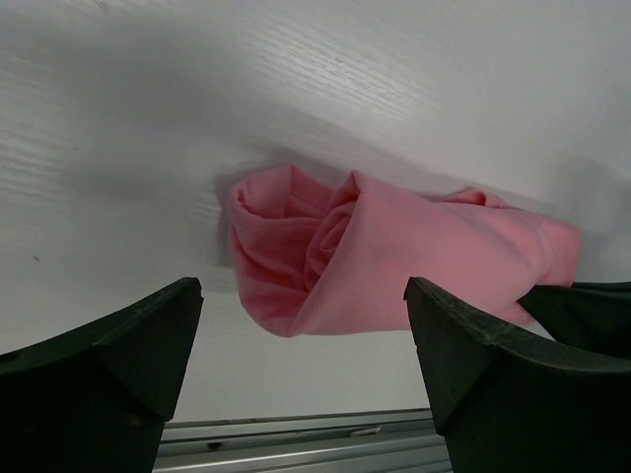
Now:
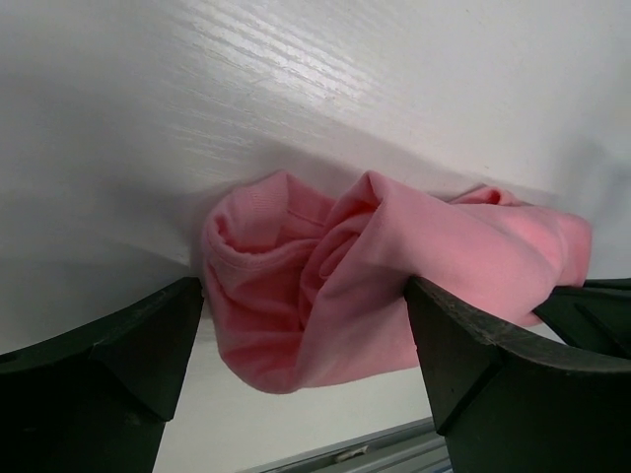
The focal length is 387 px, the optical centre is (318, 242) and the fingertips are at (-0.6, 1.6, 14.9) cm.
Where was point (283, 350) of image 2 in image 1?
[288, 303]
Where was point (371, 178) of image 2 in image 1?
[355, 176]
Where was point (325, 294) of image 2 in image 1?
[325, 264]
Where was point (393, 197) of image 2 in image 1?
[375, 193]
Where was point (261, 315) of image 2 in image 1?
[271, 272]
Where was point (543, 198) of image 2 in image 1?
[536, 205]
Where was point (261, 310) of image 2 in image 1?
[271, 268]
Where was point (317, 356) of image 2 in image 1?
[315, 312]
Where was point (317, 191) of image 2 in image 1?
[318, 182]
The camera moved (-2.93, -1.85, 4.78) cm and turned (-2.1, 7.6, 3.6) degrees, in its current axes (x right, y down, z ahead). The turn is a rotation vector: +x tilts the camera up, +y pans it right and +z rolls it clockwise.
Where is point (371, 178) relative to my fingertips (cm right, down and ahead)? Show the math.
Same point in image 1: (355, 176)
Lens distortion: small
Corrected for the turn = (355, 176) rotated by (2.1, -7.6, -3.6) degrees = (299, 161)
Shift in x = 299 − 371 = -72 px
Pixels from centre = 299 − 318 = -19 px
Depth = (focal length × move right − pixels from centre × move ahead) ÷ shift = (387 × (-2.93) − (-19) × 4.78) ÷ (-72) = (-1133.91 − (-90.82)) ÷ (-72) = -1043.09 ÷ (-72) = 14.5 cm
Right of the camera = (x − centre x) × depth ÷ focal length = (371 − 318) × 14.5 ÷ 387 = 2.0 cm
Down from the camera = (y − centre y) × depth ÷ focal length = (178 − 242) × 14.5 ÷ 387 = -2.4 cm
From the fingertips = (right, down, depth) − fingertips = (2.0, -2.4, 14.5) − (-0.6, 1.6, 14.9) = (2.6, -4.0, -0.4) cm
Would the fingertips close on that exact spot? no
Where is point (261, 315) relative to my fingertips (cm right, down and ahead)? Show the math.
Same point in image 1: (271, 272)
Lens distortion: small
Corrected for the turn = (271, 272) rotated by (2.1, -7.6, -3.6) degrees = (220, 263)
Shift in y = 263 − 315 = -52 px
Pixels from centre = 263 − 242 = 21 px
Depth = (focal length × move down − pixels from centre × move ahead) ÷ shift = (387 × (-1.85) − 21 × 4.78) ÷ (-52) = (-715.95 − 100.38) ÷ (-52) = -816.33 ÷ (-52) = 15.7 cm
Right of the camera = (x − centre x) × depth ÷ focal length = (261 − 318) × 15.7 ÷ 387 = -2.3 cm
Down from the camera = (y − centre y) × depth ÷ focal length = (315 − 242) × 15.7 ÷ 387 = 3.0 cm
From the fingertips = (right, down, depth) − fingertips = (-2.3, 3.0, 15.7) − (-0.6, 1.6, 14.9) = (-1.7, 1.4, 0.8) cm
Would the fingertips close on that exact spot? maybe
